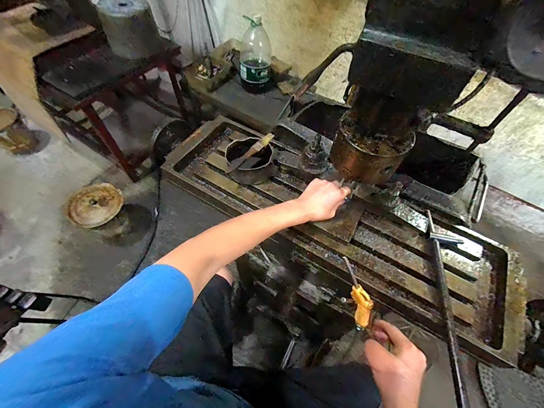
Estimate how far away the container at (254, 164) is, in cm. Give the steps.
Edges: (224, 157), (274, 157)
Physical size ~ 11.7 cm
Apparent size = 274 - 224 = 50 px
Focal length ~ 250 px
Distance from the camera = focal length * physical size / apparent size = 250 * 11.7 / 50 = 58.5 cm
